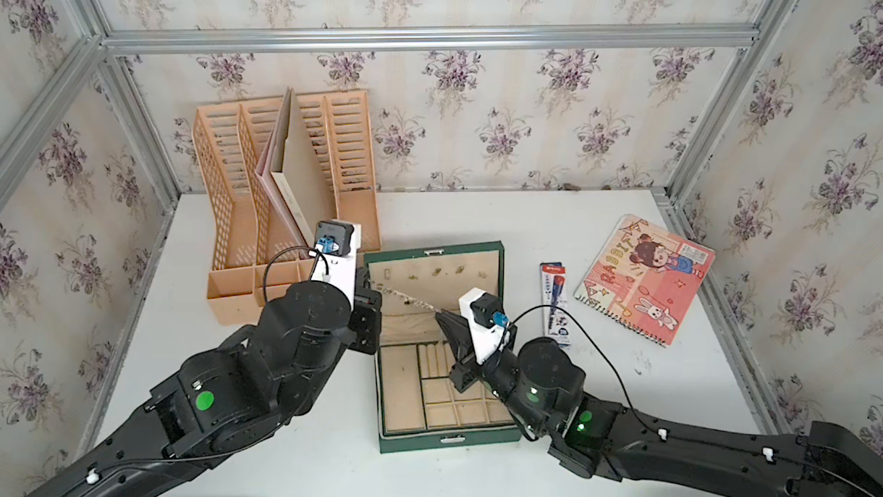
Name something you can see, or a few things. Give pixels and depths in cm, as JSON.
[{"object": "beaded silver jewelry chain", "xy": [412, 282], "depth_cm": 88.5}]
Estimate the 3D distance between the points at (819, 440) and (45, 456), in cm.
101.4
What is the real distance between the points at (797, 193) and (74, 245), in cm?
127.3
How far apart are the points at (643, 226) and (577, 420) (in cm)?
66.9
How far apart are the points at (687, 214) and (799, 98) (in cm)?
38.9
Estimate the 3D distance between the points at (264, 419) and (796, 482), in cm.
44.7
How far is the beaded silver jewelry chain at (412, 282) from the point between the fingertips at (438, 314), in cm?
14.1
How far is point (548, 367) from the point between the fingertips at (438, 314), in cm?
20.8
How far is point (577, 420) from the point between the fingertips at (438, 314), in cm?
22.9
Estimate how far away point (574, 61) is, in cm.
104.7
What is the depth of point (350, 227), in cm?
52.5
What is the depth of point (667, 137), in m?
1.175
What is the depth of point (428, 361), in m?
0.901
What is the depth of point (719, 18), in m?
0.972
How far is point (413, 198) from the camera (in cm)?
123.9
